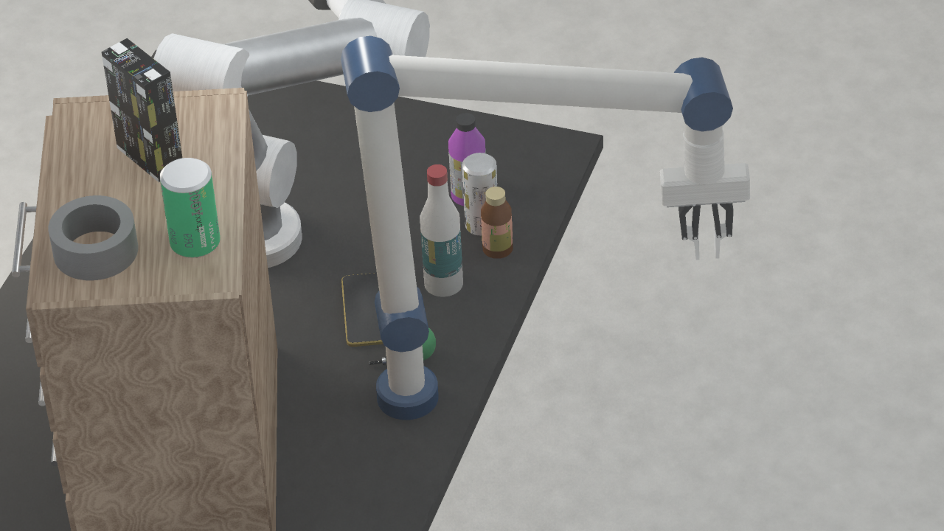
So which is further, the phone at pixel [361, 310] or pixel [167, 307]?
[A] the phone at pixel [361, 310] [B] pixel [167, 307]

[A]

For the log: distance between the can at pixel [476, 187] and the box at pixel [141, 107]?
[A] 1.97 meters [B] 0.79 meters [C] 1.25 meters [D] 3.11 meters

[B]

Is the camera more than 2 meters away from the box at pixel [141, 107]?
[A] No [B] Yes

[B]

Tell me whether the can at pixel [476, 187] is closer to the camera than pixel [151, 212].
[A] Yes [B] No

[B]

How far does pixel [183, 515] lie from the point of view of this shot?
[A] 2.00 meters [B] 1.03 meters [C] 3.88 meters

[C]

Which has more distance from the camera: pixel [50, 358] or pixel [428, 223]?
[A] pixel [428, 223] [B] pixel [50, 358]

[A]

